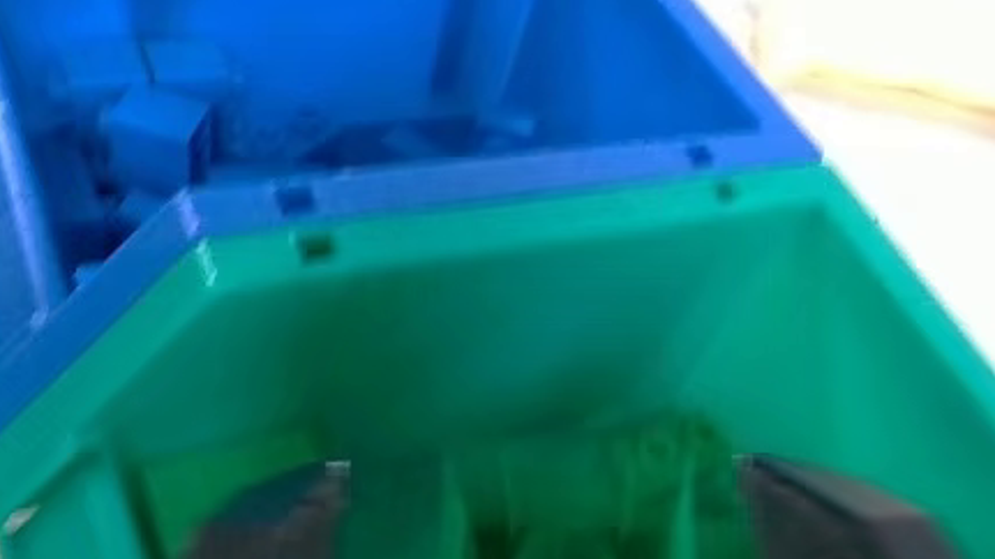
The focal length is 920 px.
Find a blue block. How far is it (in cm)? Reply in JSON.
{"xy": [158, 132], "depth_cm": 21.4}
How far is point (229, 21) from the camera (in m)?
0.229
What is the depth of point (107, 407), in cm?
14.0
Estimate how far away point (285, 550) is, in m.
0.077
